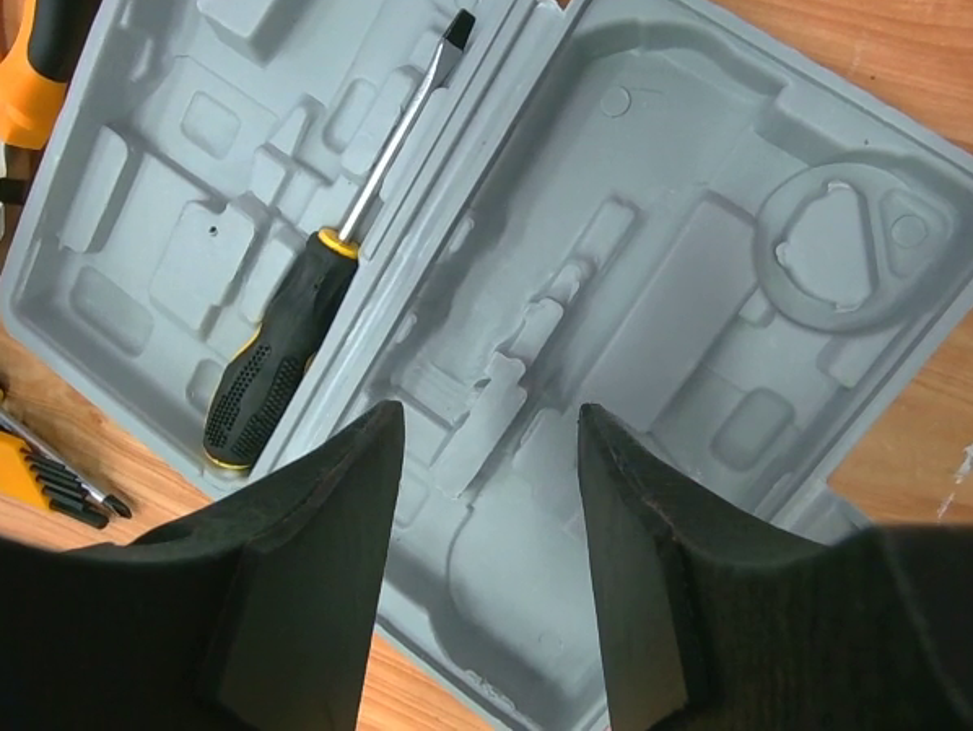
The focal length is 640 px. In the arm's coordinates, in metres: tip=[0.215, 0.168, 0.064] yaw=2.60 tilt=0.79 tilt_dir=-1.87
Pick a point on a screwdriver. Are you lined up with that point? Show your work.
Screwdriver: pixel (257, 385)
Where the gripper would land if lowered vertically: (521, 392)
Error right in the picture: about -0.080 m
Error up in the picture: about 0.001 m
Picture right, in the arm's axes = (cos(yaw), sin(yaw)) = (cos(2.60), sin(2.60)) = (-0.857, 0.516)
Picture up, in the arm's axes = (-sin(yaw), cos(yaw)) = (-0.516, -0.857)
Move = error right * picture right + error up * picture up = -0.080 * (-0.857, 0.516) + 0.001 * (-0.516, -0.857) = (0.068, -0.042) m
New position = tip + move = (0.215, 0.168) + (0.068, -0.042) = (0.283, 0.126) m
Distance to move = sqrt(0.068^2 + (-0.042)^2) = 0.080 m
Lined up (within 0.02 m)? 0.080 >= 0.02, so no
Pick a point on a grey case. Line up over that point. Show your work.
Grey case: pixel (645, 217)
Where the gripper would land if lowered vertically: (521, 392)
Error right in the picture: about 0.033 m
Error up in the picture: about 0.050 m
Picture right, in the arm's axes = (cos(yaw), sin(yaw)) = (cos(2.60), sin(2.60)) = (-0.857, 0.516)
Picture up, in the arm's axes = (-sin(yaw), cos(yaw)) = (-0.516, -0.857)
Move = error right * picture right + error up * picture up = 0.033 * (-0.857, 0.516) + 0.050 * (-0.516, -0.857) = (-0.054, -0.026) m
New position = tip + move = (0.215, 0.168) + (-0.054, -0.026) = (0.161, 0.142) m
Distance to move = sqrt((-0.054)^2 + (-0.026)^2) = 0.060 m
Lined up before moving (within 0.02 m)? 0.060 >= 0.02, so no
